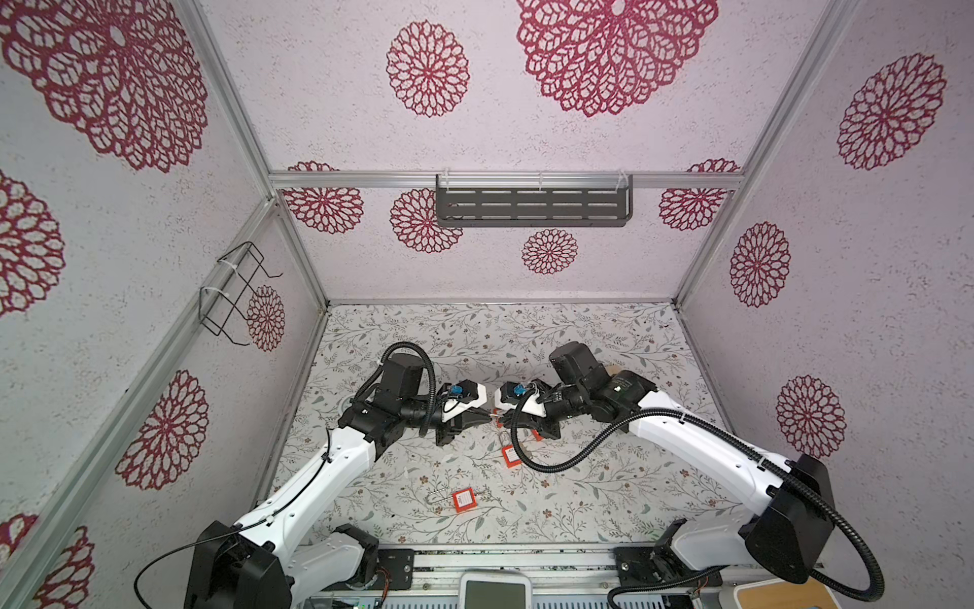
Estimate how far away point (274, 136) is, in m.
0.871
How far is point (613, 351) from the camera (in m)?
1.119
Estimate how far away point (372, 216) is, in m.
1.036
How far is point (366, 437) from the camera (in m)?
0.541
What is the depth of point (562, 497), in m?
0.853
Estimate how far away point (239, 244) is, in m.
0.828
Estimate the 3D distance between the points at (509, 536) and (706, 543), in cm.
38.1
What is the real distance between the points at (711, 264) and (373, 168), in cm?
99.3
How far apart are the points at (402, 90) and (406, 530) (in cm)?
93.8
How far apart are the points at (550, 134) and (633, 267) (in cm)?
50.8
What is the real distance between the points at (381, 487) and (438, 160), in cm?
78.7
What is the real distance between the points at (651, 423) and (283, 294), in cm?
98.8
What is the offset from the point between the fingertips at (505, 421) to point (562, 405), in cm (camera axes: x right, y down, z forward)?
9.2, -4.9, -9.8
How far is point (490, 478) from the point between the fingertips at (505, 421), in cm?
21.2
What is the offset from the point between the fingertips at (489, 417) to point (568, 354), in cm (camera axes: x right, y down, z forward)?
12.4, -12.7, -12.9
